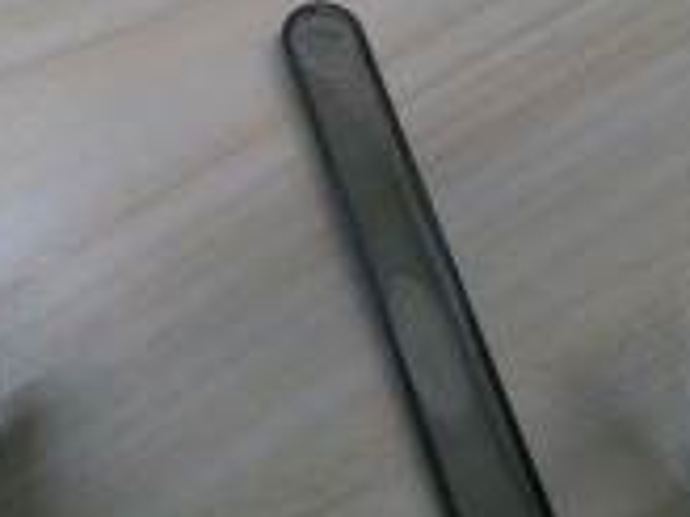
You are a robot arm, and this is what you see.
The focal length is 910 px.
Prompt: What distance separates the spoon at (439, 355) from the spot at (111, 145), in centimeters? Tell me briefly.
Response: ~5.0 centimetres

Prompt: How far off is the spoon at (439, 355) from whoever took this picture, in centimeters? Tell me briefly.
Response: Roughly 10.8 centimetres from the viewpoint.

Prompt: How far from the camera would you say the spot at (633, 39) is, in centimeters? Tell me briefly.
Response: Around 13.5 centimetres.

